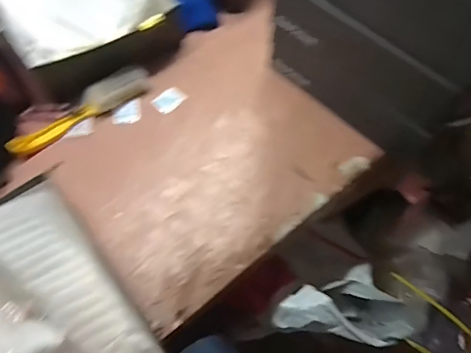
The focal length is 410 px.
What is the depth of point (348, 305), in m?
0.661
